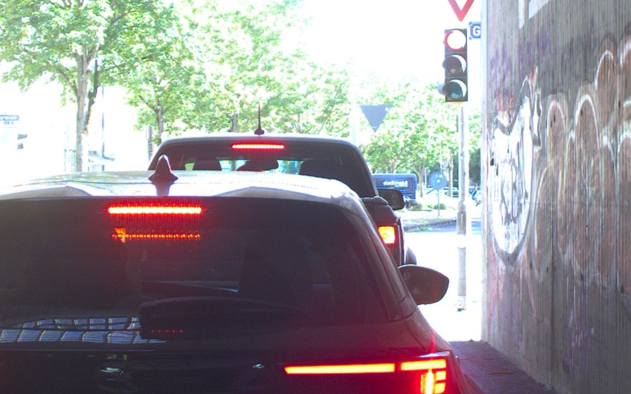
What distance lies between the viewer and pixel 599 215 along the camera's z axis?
10.8 meters

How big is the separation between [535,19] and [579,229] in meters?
2.57

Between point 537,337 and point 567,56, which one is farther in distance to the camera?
point 537,337

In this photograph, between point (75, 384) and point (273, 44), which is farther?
point (273, 44)

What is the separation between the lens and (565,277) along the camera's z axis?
11978 millimetres

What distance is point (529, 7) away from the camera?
1378 cm

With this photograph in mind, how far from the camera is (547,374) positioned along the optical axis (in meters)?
12.6

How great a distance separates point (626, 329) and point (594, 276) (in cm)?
111

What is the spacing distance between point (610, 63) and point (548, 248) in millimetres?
2635

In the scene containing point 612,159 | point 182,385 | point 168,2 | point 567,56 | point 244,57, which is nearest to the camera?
point 182,385

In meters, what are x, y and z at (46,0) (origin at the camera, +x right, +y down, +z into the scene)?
(-9.08, -6.59, 59.97)

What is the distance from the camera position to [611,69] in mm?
10366

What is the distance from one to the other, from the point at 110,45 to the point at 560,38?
47.2 meters

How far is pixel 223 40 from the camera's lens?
2411 inches

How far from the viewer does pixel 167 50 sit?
6098 cm

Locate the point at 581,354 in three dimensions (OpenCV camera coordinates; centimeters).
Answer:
(171, 101, 1139)

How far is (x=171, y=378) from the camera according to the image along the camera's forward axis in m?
4.29

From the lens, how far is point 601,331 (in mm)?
10703

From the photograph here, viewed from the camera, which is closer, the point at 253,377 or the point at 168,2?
the point at 253,377

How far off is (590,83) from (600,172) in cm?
62

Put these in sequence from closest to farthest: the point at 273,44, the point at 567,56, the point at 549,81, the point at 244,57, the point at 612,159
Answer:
the point at 612,159, the point at 567,56, the point at 549,81, the point at 244,57, the point at 273,44

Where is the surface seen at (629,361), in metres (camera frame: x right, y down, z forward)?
(1.72, 0.89, 9.69)

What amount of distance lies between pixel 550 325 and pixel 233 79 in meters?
54.5
